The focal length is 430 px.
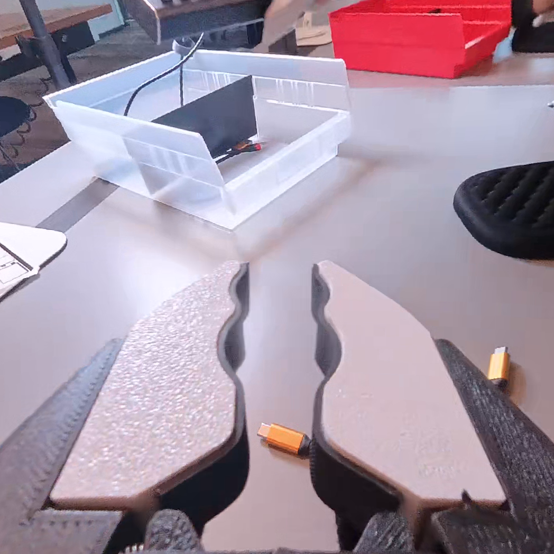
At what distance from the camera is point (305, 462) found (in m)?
0.23

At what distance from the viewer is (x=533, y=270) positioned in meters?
0.33

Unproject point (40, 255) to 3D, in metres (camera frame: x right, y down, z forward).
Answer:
(-0.235, -0.019, 0.430)

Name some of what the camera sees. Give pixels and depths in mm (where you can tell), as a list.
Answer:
- orange USB plug [282,437]: 238 mm
- hub [197,0]: 317 mm
- grey table [433,283]: 331 mm
- red bin [422,36]: 776 mm
- clear bin [291,140]

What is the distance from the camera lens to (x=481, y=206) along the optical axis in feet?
1.22

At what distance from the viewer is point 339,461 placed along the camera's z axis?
68 millimetres

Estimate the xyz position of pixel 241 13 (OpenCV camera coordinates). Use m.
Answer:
(-0.027, -0.203, 0.342)

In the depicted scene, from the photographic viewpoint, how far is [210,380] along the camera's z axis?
83mm

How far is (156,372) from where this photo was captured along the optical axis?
85mm

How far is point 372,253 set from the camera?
1.213 feet

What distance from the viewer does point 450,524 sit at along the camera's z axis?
5.8cm
